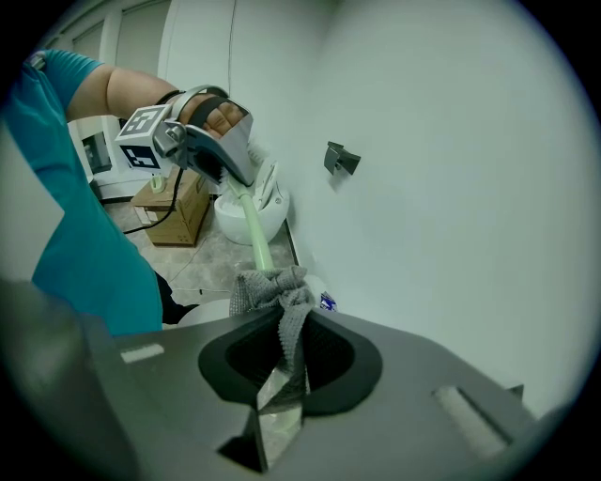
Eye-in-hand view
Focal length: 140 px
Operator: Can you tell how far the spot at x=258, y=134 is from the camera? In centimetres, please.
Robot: 131.6cm
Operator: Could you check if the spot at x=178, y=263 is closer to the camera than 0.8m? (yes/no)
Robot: no
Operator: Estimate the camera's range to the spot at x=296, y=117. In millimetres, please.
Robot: 1238mm
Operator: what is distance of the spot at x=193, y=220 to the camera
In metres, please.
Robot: 1.284m
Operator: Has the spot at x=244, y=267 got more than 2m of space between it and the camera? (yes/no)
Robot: no
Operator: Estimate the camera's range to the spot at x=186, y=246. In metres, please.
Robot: 1.304m
